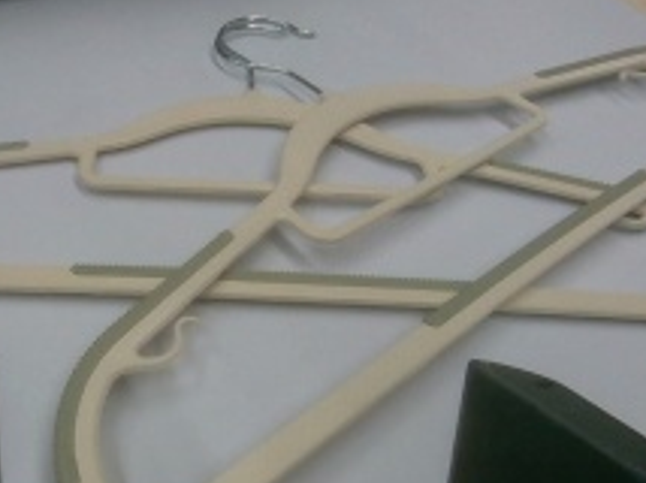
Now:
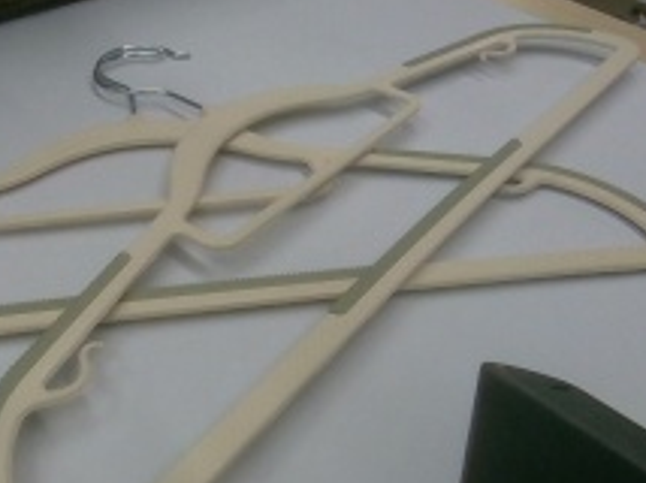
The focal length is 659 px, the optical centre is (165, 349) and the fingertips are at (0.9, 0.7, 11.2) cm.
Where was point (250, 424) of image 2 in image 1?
[332, 420]
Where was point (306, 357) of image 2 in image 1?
[395, 363]
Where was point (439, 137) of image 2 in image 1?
[563, 156]
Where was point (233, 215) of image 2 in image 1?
[340, 209]
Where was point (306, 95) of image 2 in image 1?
[429, 93]
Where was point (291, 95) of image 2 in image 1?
[413, 91]
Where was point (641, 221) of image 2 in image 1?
out of view
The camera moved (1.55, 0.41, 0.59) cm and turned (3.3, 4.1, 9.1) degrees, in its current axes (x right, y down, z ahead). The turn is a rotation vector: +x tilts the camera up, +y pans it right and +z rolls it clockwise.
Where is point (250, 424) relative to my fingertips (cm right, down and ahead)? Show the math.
Match in image 1: (332, 420)
Lens distortion: small
With the camera's turn undone = (332, 420) rotated by (-3.3, -4.1, -9.1) degrees = (296, 434)
Parallax in x = 296 - 250 = 46 px
Pixels from centre = 296 - 165 = 131 px
Depth = (focal length * move right - pixels from centre * move ahead) / parallax = (659 * 1.55 - 131 * 0.59) / 46 = (1021.45 - 77.29) / 46 = 944.16 / 46 = 20.5 cm
Right of the camera = (x - centre x) * depth / focal length = (250 - 165) * 20.5 / 659 = 2.6 cm
Down from the camera = (y - centre y) * depth / focal length = (424 - 349) * 20.5 / 659 = 2.3 cm
From the fingertips = (right, down, depth) - fingertips = (2.6, 2.3, 20.5) - (0.9, 0.7, 11.2) = (1.7, 1.6, 9.3) cm
Between the fingers? no
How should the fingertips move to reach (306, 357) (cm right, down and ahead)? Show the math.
Match in image 1: (395, 363)
Lens distortion: small
With the camera's turn undone = (395, 363) rotated by (-3.3, -4.1, -9.1) degrees = (346, 368)
Parallax in x = 346 - 306 = 40 px
Pixels from centre = 346 - 165 = 181 px
Depth = (focal length * move right - pixels from centre * move ahead) / parallax = (659 * 1.55 - 181 * 0.59) / 40 = (1021.45 - 106.79) / 40 = 914.66 / 40 = 22.9 cm
Right of the camera = (x - centre x) * depth / focal length = (306 - 165) * 22.9 / 659 = 4.9 cm
Down from the camera = (y - centre y) * depth / focal length = (357 - 349) * 22.9 / 659 = 0.3 cm
From the fingertips = (right, down, depth) - fingertips = (4.9, 0.3, 22.9) - (0.9, 0.7, 11.2) = (4.0, -0.4, 11.7) cm
Between the fingers? no
